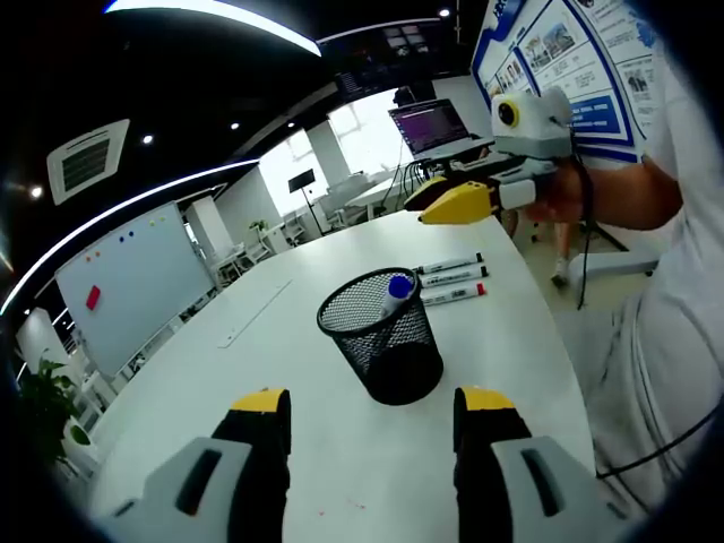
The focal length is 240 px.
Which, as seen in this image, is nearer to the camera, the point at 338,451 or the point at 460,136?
the point at 338,451

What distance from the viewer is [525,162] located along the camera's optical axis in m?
0.165

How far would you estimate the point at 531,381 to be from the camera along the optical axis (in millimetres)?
152

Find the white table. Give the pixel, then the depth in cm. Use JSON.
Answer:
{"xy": [272, 373], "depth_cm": 30.5}

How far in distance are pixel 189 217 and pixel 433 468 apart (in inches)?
289.59

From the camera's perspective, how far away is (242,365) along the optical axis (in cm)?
35.3

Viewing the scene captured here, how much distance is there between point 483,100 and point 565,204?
4.829 meters

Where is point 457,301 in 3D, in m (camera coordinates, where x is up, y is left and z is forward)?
(-0.033, -0.112, 0.295)

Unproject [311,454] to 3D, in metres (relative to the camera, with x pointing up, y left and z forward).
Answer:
(-0.164, 0.055, 0.170)

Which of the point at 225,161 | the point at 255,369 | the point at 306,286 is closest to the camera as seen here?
the point at 255,369

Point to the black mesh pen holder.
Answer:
[387, 336]

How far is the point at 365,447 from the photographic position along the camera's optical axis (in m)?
0.163

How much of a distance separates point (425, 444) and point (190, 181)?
628.3 cm

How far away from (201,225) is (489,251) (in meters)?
6.806

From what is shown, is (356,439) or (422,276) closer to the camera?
(356,439)

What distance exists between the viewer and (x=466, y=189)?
161mm

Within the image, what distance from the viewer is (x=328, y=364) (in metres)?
0.284

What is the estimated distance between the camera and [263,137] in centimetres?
418.1

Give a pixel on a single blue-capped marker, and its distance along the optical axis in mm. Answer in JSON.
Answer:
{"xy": [397, 287], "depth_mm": 160}

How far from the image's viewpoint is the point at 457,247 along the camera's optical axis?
17.24 inches
